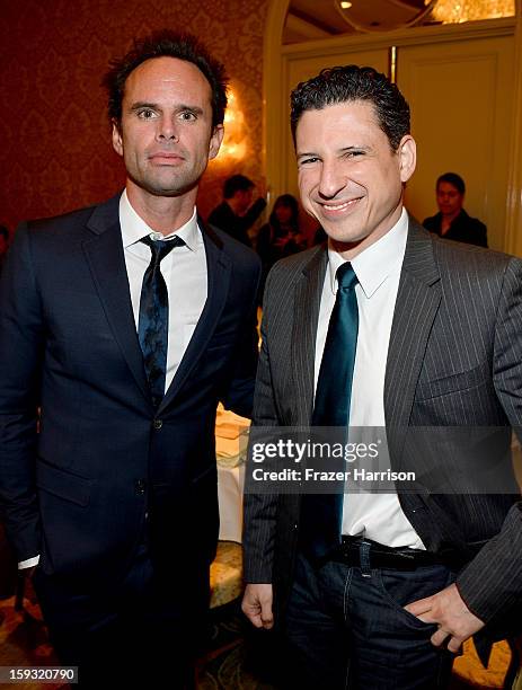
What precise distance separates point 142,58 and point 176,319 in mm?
670

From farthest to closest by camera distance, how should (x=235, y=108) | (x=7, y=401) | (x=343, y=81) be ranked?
(x=235, y=108), (x=7, y=401), (x=343, y=81)

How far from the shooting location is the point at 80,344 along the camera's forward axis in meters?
1.45

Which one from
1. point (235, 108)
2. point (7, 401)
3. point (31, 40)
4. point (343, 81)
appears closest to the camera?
point (343, 81)

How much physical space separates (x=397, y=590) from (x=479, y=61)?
15.5ft

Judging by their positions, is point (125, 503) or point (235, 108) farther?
point (235, 108)

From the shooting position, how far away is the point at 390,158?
4.28 ft

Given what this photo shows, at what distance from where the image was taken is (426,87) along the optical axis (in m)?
5.15

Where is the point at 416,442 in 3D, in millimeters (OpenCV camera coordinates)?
(300, 188, 1247)

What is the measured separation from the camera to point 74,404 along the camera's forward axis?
1.49m

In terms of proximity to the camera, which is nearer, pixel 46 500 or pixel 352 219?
pixel 352 219

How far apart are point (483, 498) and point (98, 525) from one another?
2.82 ft

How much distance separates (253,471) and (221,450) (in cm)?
62

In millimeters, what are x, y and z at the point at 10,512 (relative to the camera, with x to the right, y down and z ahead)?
(-591, 395, 1525)

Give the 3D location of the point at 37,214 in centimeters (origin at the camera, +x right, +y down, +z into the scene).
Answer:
(-252, -147, 729)

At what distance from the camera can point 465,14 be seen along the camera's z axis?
4871mm

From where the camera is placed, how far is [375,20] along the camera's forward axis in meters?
5.17

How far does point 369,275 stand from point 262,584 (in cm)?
75

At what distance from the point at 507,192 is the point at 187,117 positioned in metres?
3.94

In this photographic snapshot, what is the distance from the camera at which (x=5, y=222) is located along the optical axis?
24.9 ft

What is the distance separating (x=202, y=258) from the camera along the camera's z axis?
65.3 inches

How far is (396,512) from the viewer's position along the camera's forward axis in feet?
4.27

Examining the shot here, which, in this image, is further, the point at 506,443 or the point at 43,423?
the point at 43,423
